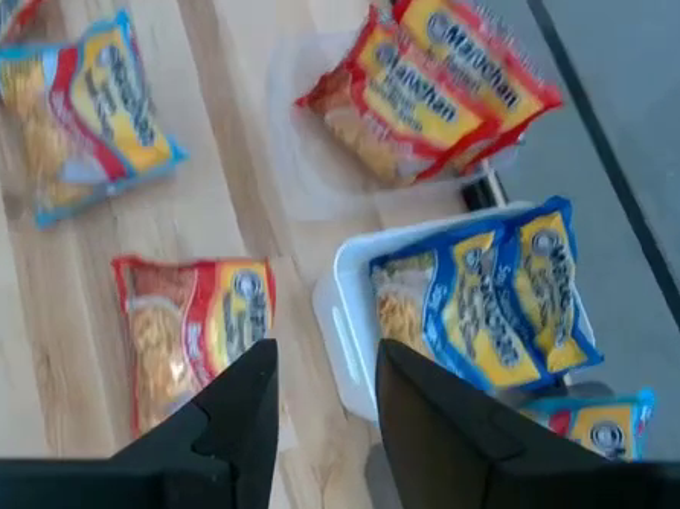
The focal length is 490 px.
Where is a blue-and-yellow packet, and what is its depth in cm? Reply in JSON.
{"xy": [538, 256], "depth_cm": 38.1}
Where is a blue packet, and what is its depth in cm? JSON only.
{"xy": [73, 92], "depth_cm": 36.5}
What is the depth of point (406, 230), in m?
0.367
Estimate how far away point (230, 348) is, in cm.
36.2
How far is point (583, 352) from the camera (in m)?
0.349
